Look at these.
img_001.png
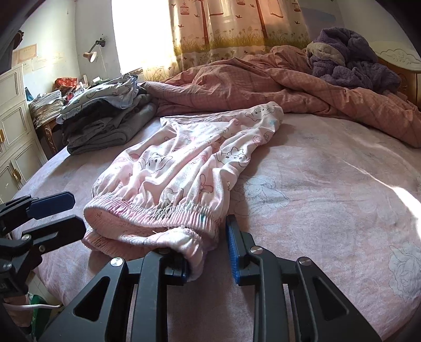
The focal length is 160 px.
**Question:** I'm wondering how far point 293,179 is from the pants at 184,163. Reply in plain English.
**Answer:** It's about 12.3cm.

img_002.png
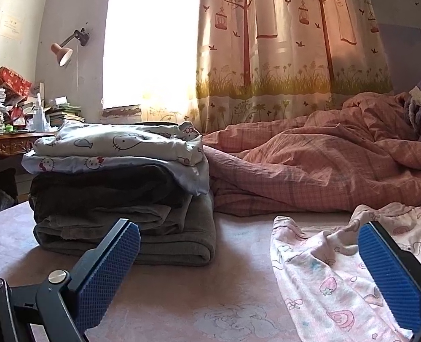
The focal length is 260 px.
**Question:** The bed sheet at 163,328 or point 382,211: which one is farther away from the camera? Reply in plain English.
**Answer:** Point 382,211 is further away.

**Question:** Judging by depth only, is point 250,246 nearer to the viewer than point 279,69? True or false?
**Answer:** true

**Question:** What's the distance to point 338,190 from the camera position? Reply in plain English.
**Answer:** About 44.8cm from the camera.

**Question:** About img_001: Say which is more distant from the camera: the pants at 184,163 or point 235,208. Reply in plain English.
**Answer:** Farther: the pants at 184,163

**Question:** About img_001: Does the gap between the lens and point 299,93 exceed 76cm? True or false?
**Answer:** false

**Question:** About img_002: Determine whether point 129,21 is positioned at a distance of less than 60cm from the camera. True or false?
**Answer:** false

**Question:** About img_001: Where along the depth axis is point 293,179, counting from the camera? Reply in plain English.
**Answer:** That's 16.1cm.

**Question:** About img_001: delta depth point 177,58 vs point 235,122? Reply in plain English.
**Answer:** 79.5cm, approximately.

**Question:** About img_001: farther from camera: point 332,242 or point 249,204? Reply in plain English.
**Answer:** I'd go with point 249,204.

